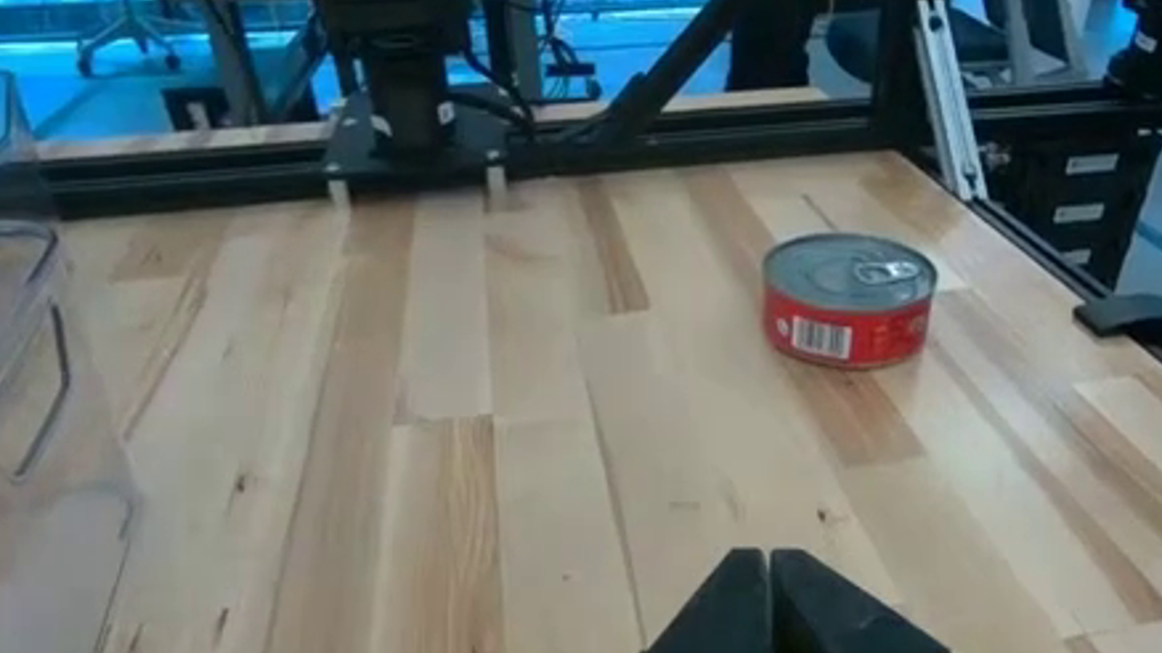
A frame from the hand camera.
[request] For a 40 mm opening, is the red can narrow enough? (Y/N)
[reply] N
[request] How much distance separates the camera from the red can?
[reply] Estimated at 411 mm.
